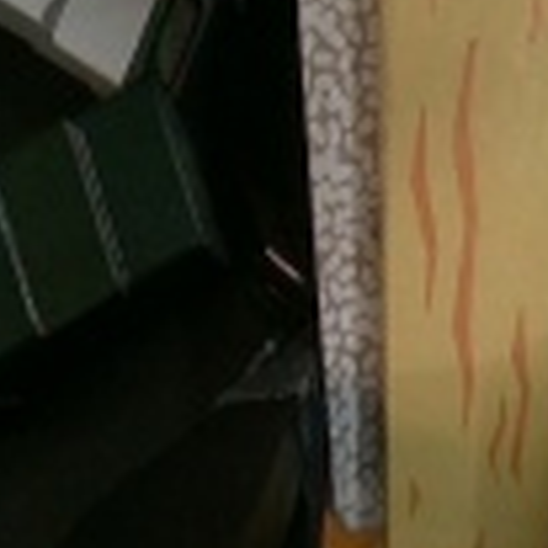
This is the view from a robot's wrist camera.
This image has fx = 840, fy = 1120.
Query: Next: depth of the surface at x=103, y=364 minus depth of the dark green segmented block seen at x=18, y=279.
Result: ~3.9 centimeters.
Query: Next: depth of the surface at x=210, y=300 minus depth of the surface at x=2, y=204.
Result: ~3.4 centimeters.
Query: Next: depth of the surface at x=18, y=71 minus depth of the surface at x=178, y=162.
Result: ~5.2 centimeters.
